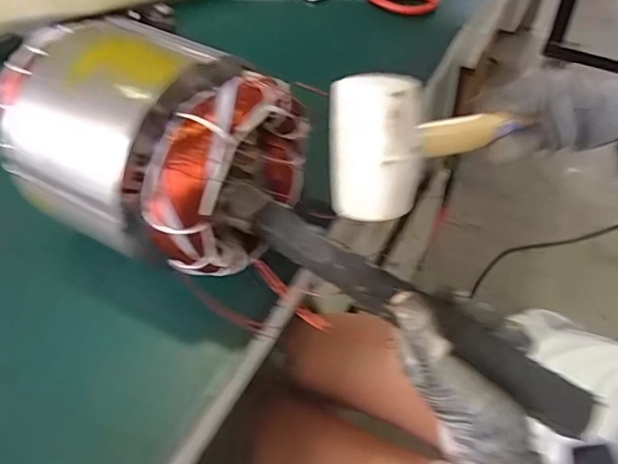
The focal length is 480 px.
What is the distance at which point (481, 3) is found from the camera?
1.853 feet

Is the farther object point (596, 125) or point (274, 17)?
point (274, 17)

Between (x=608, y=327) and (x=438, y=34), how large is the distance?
35.55 inches

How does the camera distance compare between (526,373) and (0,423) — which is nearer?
(526,373)

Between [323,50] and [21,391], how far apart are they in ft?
1.498

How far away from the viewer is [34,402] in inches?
16.22

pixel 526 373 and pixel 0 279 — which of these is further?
pixel 0 279

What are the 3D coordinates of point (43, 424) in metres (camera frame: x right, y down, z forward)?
(-0.205, 0.151, 0.409)

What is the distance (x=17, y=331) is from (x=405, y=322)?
0.317 meters

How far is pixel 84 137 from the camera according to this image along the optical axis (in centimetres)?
31.8

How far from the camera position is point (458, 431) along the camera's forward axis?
30.0cm

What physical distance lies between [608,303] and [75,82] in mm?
1205

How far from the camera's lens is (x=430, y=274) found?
1117 millimetres

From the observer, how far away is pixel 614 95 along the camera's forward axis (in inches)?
13.14

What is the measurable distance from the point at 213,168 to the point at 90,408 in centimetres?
27.0

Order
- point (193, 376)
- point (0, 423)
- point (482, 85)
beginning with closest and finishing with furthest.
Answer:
point (0, 423) < point (193, 376) < point (482, 85)

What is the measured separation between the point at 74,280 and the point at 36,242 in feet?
0.151

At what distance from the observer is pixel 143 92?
0.303 meters

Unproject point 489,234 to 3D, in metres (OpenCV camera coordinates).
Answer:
(0.459, 0.006, 1.169)

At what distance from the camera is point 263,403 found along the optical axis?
595 millimetres

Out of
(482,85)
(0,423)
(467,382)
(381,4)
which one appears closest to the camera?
(467,382)

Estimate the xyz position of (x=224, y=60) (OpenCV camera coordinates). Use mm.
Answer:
(-55, -115, 325)

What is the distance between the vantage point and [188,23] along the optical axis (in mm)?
584
